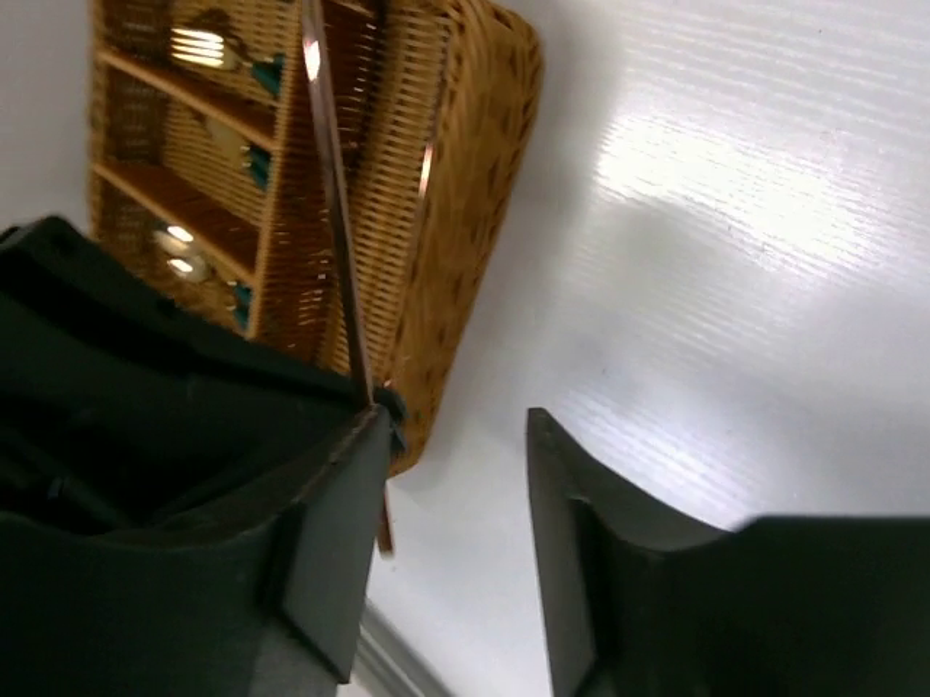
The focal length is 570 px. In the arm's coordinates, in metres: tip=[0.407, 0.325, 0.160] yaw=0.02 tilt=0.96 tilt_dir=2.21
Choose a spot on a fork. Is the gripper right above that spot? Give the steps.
Fork: pixel (204, 48)
Where the gripper would land: (666, 352)
Offset right in the image ≈ -0.355 m
Offset up in the image ≈ 0.201 m
Image right, in the arm's axes = (cos(yaw), sin(yaw)) = (cos(0.02), sin(0.02)) = (1.000, 0.020)
Image up, in the arm's axes = (-sin(yaw), cos(yaw)) = (-0.020, 1.000)
Move = offset right × image right + offset up × image up = -0.355 × (1.000, 0.020) + 0.201 × (-0.020, 1.000) = (-0.359, 0.194) m
Goal = tip + move = (0.407, 0.325) + (-0.359, 0.194) = (0.048, 0.519) m
Length of the move = √((-0.359)² + 0.194²) = 0.408 m
Lined up (within 0.02 m)? 0.408 ≥ 0.02, so no
